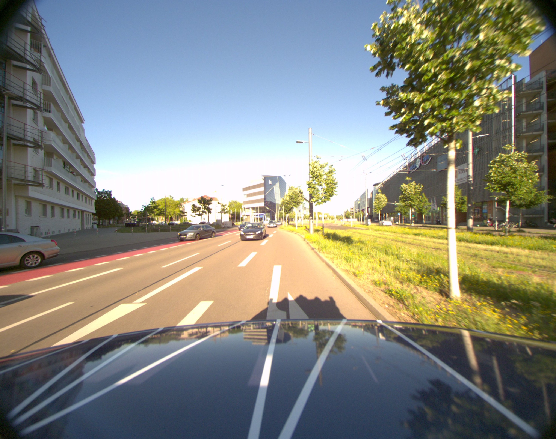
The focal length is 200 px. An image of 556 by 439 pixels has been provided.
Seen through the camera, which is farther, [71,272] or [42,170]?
[42,170]

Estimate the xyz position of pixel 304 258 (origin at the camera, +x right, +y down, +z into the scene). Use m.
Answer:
(1.09, 1.58, 8.38)

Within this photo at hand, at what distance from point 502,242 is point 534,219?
33.3m

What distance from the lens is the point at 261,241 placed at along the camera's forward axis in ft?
51.6

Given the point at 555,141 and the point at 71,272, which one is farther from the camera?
the point at 555,141

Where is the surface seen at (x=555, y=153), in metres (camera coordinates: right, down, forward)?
(41.82, -10.29, 29.54)

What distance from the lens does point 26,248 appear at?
732 centimetres

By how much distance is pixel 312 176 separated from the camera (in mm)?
14224

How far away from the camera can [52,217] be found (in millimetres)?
22859

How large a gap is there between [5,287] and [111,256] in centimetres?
501

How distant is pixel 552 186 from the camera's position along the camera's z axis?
29091mm

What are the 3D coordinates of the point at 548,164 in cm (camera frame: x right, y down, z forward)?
(4222, -903, 3060)

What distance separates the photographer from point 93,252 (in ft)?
40.7

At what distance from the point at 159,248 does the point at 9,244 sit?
6.55m

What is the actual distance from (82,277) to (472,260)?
46.5ft

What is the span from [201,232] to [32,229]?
16.1 m

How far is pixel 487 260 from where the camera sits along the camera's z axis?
7932 millimetres

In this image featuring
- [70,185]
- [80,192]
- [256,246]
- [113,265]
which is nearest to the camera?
[113,265]

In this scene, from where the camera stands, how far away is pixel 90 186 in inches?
1583

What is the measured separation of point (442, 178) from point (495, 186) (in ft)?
153

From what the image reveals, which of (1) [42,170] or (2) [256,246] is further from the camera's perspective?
(1) [42,170]

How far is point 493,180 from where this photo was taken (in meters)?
13.5

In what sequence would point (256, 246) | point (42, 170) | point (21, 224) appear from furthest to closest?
point (42, 170)
point (21, 224)
point (256, 246)
